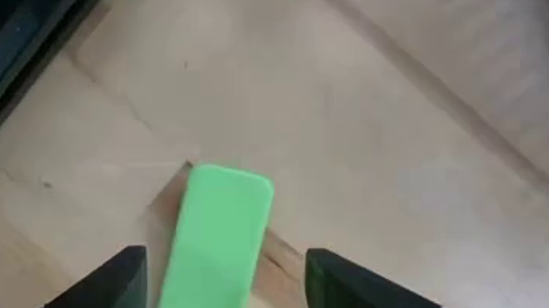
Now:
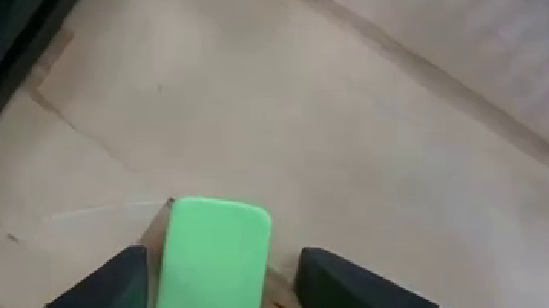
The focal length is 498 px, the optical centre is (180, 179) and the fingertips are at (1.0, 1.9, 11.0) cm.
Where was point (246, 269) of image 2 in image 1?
[248, 232]
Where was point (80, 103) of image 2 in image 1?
[112, 69]
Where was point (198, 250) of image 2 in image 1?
[209, 211]
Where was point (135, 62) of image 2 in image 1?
[165, 38]
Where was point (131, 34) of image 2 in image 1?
[162, 12]
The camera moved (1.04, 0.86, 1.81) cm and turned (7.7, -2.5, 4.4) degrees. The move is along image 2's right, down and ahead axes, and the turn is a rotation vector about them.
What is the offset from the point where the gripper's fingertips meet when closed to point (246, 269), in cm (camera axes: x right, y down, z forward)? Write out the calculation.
In image 1: (248, 232)
Lens distortion: small
Corrected for the turn = (248, 232) rotated by (-7.7, 2.5, -4.4) degrees = (279, 295)
Parallax in x = 279 - 246 = 33 px
Pixels from centre = 279 - 180 = 99 px
Depth = (focal length * move right - pixels from centre * move ahead) / parallax = (498 * 1.04 - 99 * 1.81) / 33 = (517.92 - 179.19) / 33 = 338.73 / 33 = 10.3 cm
Right of the camera = (x - centre x) * depth / focal length = (246 - 180) * 10.3 / 498 = 1.4 cm
Down from the camera = (y - centre y) * depth / focal length = (269 - 179) * 10.3 / 498 = 1.9 cm
From the fingertips = (right, down, depth) - fingertips = (1.4, 1.9, 10.3) - (1.0, 1.9, 11.0) = (0.4, 0.0, -0.7) cm
If I closed now, would that point be between the fingertips? yes
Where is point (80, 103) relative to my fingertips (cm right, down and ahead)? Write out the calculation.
In image 1: (112, 69)
Lens distortion: small
Corrected for the turn = (112, 69) rotated by (-7.7, 2.5, -4.4) degrees = (130, 142)
Parallax in x = 130 - 80 = 50 px
Pixels from centre = 130 - 180 = -50 px
Depth = (focal length * move right - pixels from centre * move ahead) / parallax = (498 * 1.04 - (-50) * 1.81) / 50 = (517.92 - (-90.5)) / 50 = 608.42 / 50 = 12.2 cm
Right of the camera = (x - centre x) * depth / focal length = (80 - 180) * 12.2 / 498 = -2.4 cm
Down from the camera = (y - centre y) * depth / focal length = (103 - 179) * 12.2 / 498 = -1.9 cm
From the fingertips = (right, down, depth) - fingertips = (-2.4, -1.9, 12.2) - (1.0, 1.9, 11.0) = (-3.4, -3.8, 1.2) cm
If I closed now, would that point be between the fingertips? no
